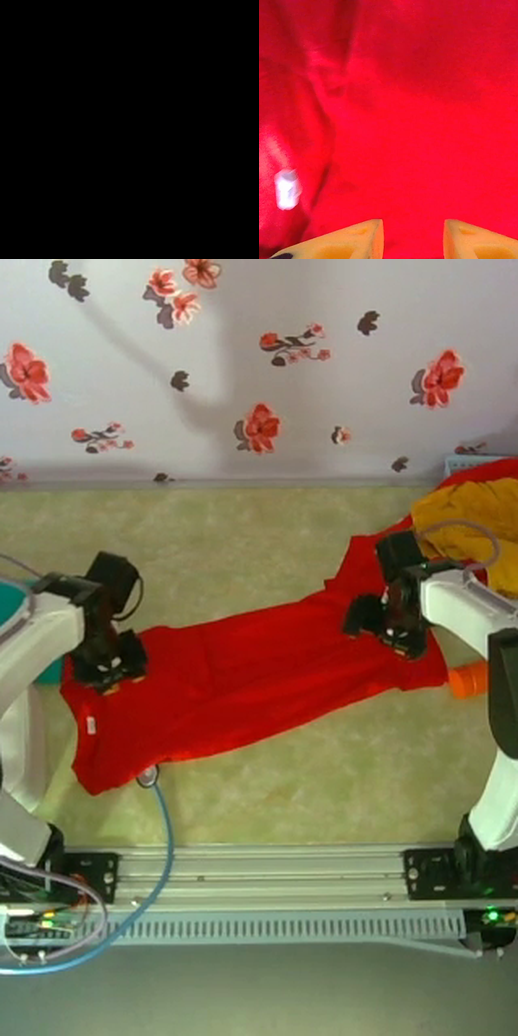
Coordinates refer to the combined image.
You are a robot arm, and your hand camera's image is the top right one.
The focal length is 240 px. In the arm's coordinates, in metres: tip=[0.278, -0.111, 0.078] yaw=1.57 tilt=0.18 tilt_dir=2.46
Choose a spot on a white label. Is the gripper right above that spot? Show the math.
White label: pixel (286, 188)
Where the gripper would land: (403, 155)
Gap right in the image ≈ -0.076 m
Gap up in the image ≈ -0.020 m
Image right, in the arm's axes = (cos(yaw), sin(yaw)) = (cos(1.57), sin(1.57)) = (0.001, 1.000)
Image up, in the arm's axes = (-sin(yaw), cos(yaw)) = (-1.000, 0.001)
Move = gap right · image right + gap up · image up = -0.076 · (0.001, 1.000) + (-0.020) · (-1.000, 0.001) = (0.020, -0.076) m
Target = tip + move = (0.278, -0.111) + (0.020, -0.076) = (0.298, -0.187) m
Length of the move = √(0.020² + (-0.076)²) = 0.079 m
Lined up (within 0.02 m)? 0.079 ≥ 0.02, so no
